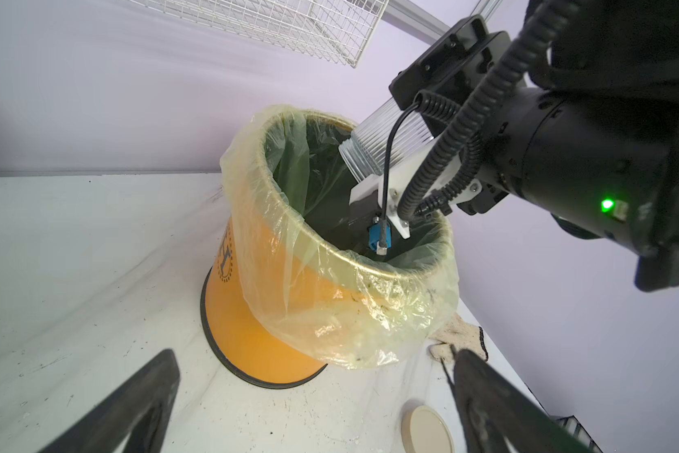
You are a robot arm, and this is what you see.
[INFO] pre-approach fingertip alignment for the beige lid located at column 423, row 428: Right by 0.157m, then down by 0.383m.
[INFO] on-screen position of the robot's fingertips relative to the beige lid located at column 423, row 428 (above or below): Above.
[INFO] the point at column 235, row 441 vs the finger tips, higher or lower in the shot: Lower.
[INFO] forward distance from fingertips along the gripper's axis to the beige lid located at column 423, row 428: 0.172m.
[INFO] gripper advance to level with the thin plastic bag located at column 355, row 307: 0.089m.
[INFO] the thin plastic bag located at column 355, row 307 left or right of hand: Right.
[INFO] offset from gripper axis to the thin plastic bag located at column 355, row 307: Right by 0.026m, then down by 0.065m.
